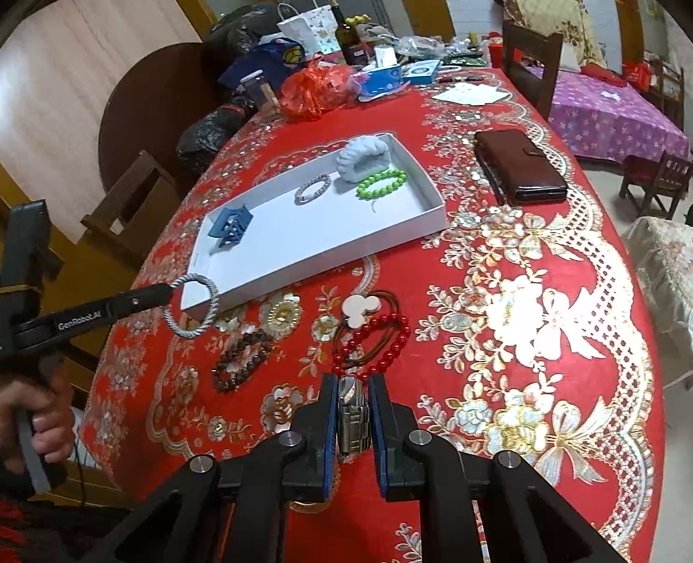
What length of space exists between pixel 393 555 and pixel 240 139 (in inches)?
39.48

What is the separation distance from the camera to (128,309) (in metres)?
0.170

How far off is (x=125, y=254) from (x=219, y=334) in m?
0.766

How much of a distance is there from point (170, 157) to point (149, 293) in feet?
3.585

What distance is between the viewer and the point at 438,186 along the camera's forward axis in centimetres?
34.7

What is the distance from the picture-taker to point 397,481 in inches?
2.22

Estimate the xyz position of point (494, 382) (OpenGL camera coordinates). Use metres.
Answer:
(0.115, -0.076, -0.194)

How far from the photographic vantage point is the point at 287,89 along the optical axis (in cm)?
67.4

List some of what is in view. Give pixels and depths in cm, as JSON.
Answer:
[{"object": "metal watch", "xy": [352, 416], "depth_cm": 9.1}, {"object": "red tablecloth", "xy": [509, 276], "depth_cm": 24.2}]

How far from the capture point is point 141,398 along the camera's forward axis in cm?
31.2

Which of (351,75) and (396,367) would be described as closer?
(396,367)

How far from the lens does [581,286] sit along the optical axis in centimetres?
20.7

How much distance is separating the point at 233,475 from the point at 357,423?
4.7cm

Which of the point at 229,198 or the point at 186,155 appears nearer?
the point at 229,198

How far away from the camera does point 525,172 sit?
0.288 m

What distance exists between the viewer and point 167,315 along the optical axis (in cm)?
23.0

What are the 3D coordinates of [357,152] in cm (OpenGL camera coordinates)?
(1.4, 17.5, -36.4)

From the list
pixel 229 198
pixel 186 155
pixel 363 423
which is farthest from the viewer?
pixel 186 155
